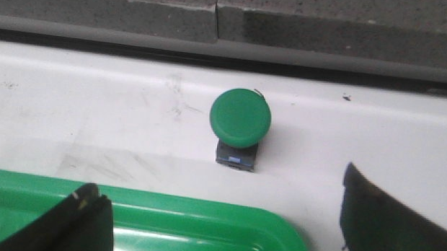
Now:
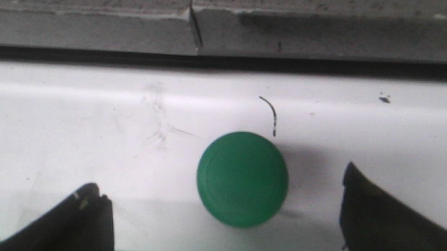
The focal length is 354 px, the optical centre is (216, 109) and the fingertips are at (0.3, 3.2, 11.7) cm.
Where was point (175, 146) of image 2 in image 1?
[188, 118]
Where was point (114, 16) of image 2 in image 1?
[166, 6]
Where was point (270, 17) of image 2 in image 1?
[266, 15]
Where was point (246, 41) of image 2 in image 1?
[249, 35]
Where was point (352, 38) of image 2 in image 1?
[318, 36]
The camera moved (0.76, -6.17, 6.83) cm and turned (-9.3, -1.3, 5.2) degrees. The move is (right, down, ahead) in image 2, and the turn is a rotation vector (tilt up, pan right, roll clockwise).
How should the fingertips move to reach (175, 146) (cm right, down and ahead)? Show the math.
In image 1: (188, 118)
Lens distortion: small
Without the rotation = (188, 118) rotated by (9.3, 1.3, -5.2) degrees = (194, 63)
Parallax in y = 63 - 146 = -83 px
Pixels from centre = 63 - 109 = -46 px
Depth = (focal length * move down - pixels from centre * move ahead) / parallax = (354 * (-6.17) - (-46) * 6.83) / (-83) = (-2184.18 - (-314.18)) / (-83) = -1870 / (-83) = 22.5 cm
Right of the camera = (x - centre x) * depth / focal length = (175 - 216) * 22.5 / 354 = -2.6 cm
Down from the camera = (y - centre y) * depth / focal length = (146 - 109) * 22.5 / 354 = 2.4 cm
From the fingertips = (right, down, depth) - fingertips = (-2.6, 2.4, 22.5) - (0.3, 3.2, 11.7) = (-2.9, -0.8, 10.8) cm
Is that point where the fingertips would close? no
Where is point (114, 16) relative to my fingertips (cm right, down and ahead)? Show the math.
In image 1: (166, 6)
Lens distortion: small
Without the rotation = (166, 6) rotated by (9.3, 1.3, -5.2) degrees = (159, -54)
Parallax in y = -54 - 16 = -70 px
Pixels from centre = -54 - 109 = -163 px
Depth = (focal length * move down - pixels from centre * move ahead) / parallax = (354 * (-6.17) - (-163) * 6.83) / (-70) = (-2184.18 - (-1113.29)) / (-70) = -1070.89 / (-70) = 15.3 cm
Right of the camera = (x - centre x) * depth / focal length = (114 - 216) * 15.3 / 354 = -4.4 cm
Down from the camera = (y - centre y) * depth / focal length = (16 - 109) * 15.3 / 354 = -4.0 cm
From the fingertips = (right, down, depth) - fingertips = (-4.4, -4.0, 15.3) - (0.3, 3.2, 11.7) = (-4.7, -7.2, 3.6) cm
Is that point where the fingertips would close? no
